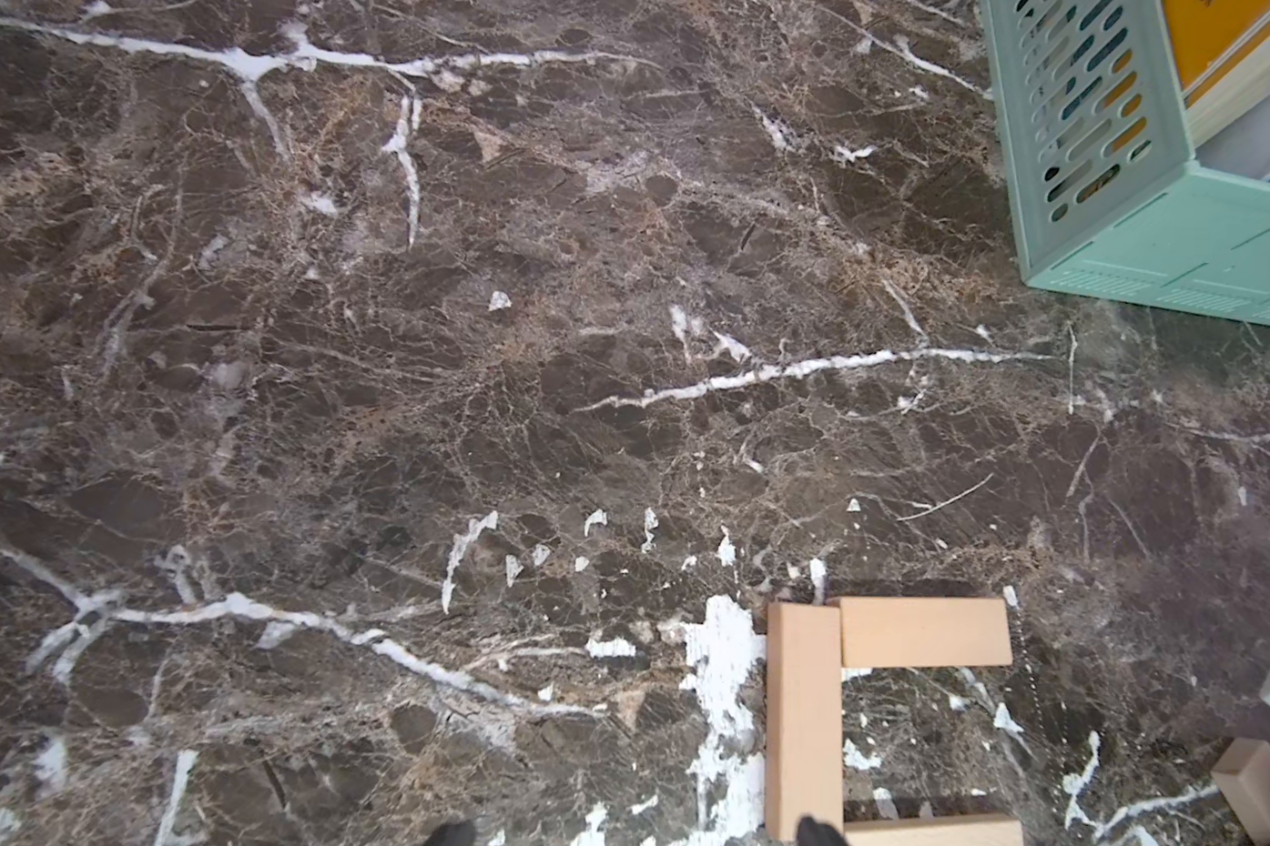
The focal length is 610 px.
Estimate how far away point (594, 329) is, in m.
0.28
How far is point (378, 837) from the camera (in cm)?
22.0
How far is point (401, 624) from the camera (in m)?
0.23
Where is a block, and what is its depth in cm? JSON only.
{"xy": [804, 669], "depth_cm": 25.8}
